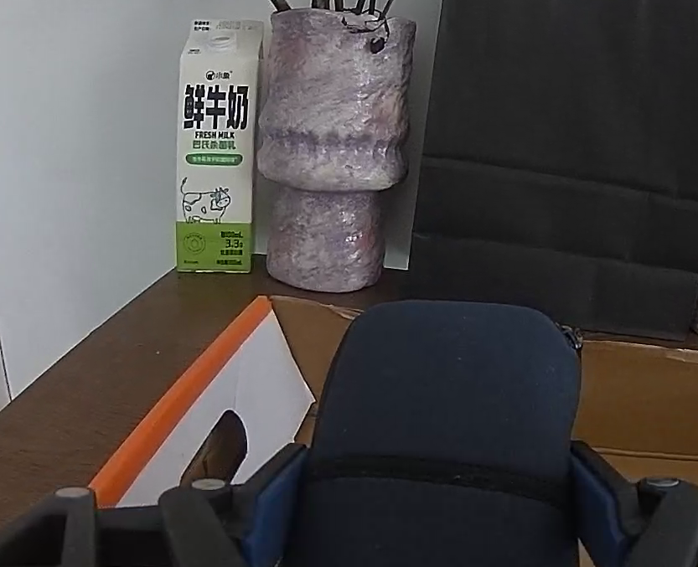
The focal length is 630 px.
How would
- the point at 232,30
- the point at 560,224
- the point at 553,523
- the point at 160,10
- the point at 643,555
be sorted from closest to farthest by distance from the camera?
the point at 643,555, the point at 553,523, the point at 560,224, the point at 232,30, the point at 160,10

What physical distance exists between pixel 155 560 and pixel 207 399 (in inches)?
6.55

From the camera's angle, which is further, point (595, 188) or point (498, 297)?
point (498, 297)

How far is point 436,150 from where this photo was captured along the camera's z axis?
0.49m

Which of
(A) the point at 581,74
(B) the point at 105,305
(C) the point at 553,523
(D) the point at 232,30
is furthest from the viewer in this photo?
(B) the point at 105,305

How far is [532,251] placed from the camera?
0.50 m

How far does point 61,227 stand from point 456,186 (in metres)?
0.49

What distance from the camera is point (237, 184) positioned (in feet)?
1.83

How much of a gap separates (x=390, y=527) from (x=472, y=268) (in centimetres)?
41.4

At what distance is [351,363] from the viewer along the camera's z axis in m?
0.16

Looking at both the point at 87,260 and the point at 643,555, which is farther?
the point at 87,260

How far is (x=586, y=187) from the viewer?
479 millimetres

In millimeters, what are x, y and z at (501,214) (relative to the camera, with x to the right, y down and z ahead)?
(124, -57, 500)

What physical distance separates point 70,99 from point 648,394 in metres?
0.66

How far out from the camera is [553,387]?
0.14 meters

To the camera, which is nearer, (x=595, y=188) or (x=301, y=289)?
(x=595, y=188)

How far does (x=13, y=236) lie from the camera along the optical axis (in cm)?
73.6

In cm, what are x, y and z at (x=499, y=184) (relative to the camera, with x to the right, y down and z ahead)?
(12.1, -8.1, 49.4)

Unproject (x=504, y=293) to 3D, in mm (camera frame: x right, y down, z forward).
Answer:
(130, 8, 517)

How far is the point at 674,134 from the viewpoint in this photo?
1.463 ft

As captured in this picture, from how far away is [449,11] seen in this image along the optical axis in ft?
1.52

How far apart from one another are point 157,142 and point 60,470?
0.44 metres

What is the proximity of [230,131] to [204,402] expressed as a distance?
0.34 metres
